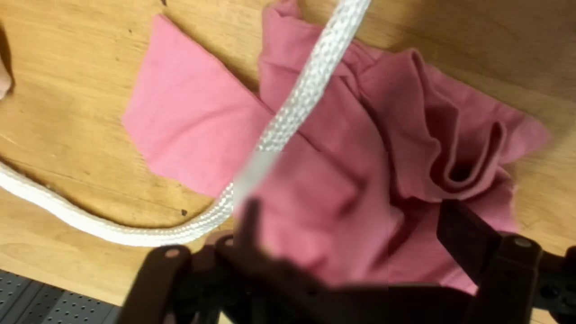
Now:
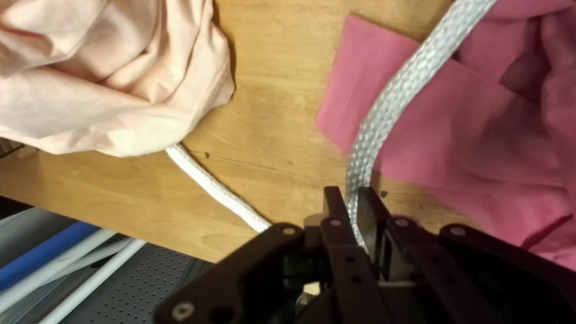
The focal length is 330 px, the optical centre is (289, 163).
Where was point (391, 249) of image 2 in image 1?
on the gripper
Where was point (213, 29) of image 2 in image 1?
out of view
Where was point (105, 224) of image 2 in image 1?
out of view
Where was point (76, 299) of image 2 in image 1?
out of view
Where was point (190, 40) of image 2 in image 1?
out of view
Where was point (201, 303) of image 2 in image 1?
on the gripper
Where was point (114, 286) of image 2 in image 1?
out of view
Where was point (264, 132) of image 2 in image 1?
[55, 136]
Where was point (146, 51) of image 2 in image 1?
out of view
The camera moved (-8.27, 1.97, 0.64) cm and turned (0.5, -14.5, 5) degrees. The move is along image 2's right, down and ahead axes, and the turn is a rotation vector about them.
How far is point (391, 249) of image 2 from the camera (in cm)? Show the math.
Match in image 1: it moves with the camera, so can't triangulate
Depth ~ 11.9 cm
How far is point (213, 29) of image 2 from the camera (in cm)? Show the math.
Match in image 1: out of view, so can't triangulate
Depth ~ 21.6 cm
